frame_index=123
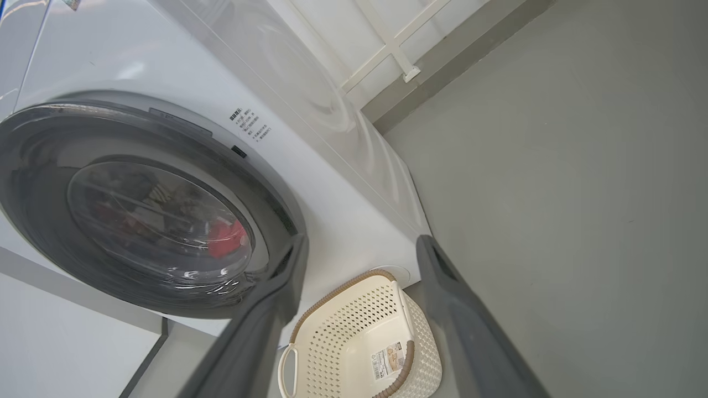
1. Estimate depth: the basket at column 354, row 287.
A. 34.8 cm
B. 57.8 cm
B.
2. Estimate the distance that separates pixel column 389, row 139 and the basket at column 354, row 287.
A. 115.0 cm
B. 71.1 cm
B.
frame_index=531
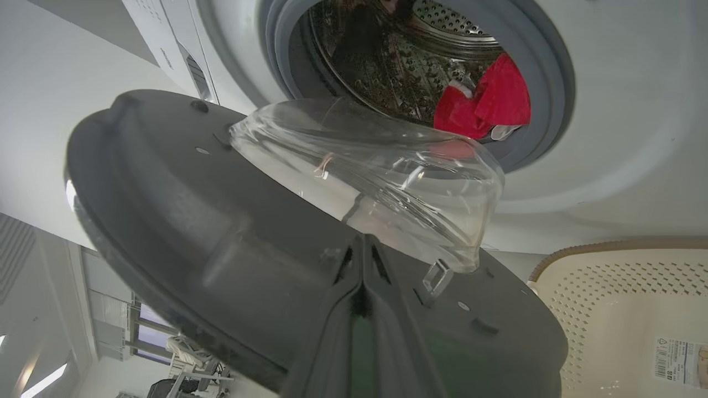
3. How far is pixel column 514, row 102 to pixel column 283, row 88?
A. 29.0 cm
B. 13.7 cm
A.
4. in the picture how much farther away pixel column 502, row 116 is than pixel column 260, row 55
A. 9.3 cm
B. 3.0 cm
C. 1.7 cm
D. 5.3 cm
D.
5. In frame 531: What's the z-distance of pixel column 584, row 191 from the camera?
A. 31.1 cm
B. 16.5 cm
A.
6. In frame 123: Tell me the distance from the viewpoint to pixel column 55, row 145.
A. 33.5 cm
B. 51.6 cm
A.
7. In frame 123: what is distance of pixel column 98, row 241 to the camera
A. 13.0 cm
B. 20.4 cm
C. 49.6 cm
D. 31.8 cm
C.
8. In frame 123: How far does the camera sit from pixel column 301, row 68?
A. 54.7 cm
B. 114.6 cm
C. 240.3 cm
A.
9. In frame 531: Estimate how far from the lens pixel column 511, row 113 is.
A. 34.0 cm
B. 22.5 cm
A.
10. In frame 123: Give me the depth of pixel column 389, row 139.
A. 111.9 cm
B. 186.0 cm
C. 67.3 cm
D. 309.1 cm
A.
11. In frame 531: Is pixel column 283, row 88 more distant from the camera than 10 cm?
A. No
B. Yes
B.
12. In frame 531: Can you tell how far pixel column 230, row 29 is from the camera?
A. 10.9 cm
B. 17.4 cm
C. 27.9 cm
C.
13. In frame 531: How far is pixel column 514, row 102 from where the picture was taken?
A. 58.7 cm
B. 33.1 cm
B.
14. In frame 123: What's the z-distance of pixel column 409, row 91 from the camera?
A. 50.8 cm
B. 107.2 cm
B.
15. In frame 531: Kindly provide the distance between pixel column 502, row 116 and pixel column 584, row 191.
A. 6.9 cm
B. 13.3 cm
B.
